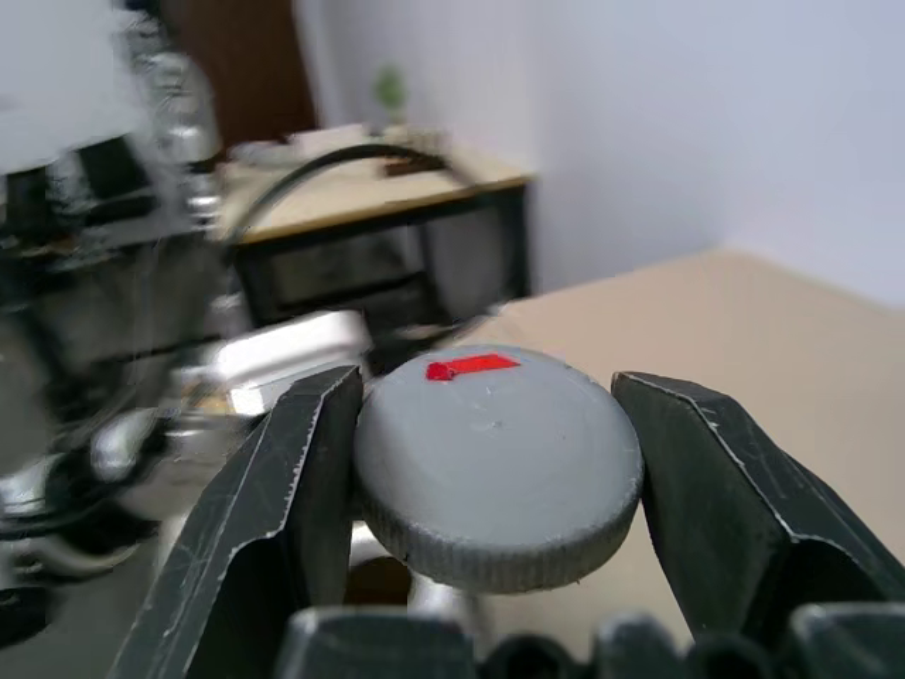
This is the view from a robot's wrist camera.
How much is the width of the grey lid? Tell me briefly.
Looks like 4.3 centimeters.

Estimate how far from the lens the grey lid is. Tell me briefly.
8.1 centimeters or so.

